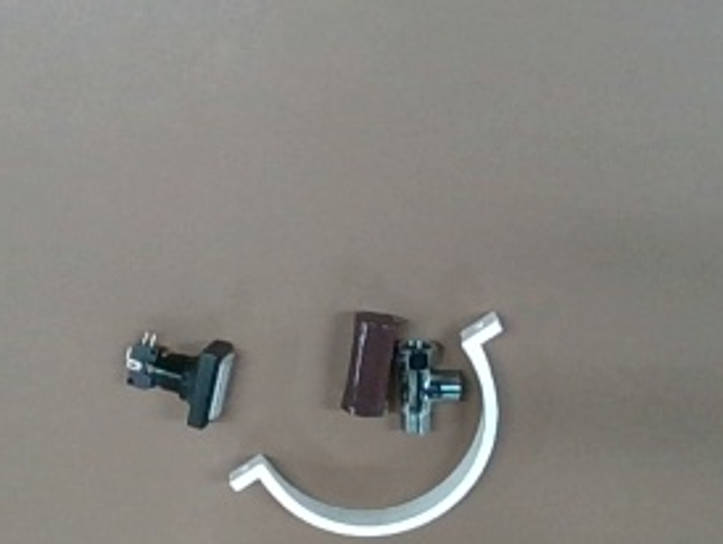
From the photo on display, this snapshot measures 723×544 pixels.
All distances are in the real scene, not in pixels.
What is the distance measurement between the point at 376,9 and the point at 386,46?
2.2 cm

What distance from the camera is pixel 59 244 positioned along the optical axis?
25.00 inches

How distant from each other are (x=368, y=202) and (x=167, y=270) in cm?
13.3

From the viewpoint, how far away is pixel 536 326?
65.0 cm

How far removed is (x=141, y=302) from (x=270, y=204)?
10.4cm

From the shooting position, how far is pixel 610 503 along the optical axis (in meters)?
0.67

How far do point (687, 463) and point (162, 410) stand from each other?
341 mm

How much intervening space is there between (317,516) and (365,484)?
3.9 centimetres

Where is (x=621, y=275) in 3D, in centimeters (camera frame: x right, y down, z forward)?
(15.9, 0.3, 64.4)

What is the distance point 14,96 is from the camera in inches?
24.28

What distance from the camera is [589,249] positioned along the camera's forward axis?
641mm

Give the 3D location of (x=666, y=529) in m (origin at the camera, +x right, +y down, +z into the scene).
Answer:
(0.199, 0.169, 0.678)

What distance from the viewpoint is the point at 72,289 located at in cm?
64.1

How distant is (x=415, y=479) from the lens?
0.67m

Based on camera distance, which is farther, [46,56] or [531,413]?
[531,413]

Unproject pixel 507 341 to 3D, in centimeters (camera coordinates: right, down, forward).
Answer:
(9.1, 4.5, 65.2)

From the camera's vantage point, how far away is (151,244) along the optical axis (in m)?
0.64

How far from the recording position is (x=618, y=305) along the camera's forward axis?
25.51 inches

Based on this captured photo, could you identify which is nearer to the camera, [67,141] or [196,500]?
[67,141]

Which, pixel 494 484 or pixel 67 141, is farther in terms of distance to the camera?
pixel 494 484
